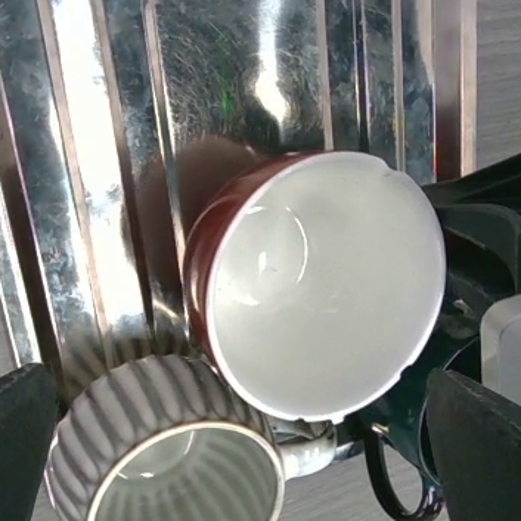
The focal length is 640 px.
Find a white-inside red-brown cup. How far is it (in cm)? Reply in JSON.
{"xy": [316, 242], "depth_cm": 32.3}
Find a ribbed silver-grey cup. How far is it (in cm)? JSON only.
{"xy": [164, 468], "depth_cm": 32.1}
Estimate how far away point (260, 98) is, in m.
0.310
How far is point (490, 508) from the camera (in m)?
0.110
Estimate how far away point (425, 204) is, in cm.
26.7
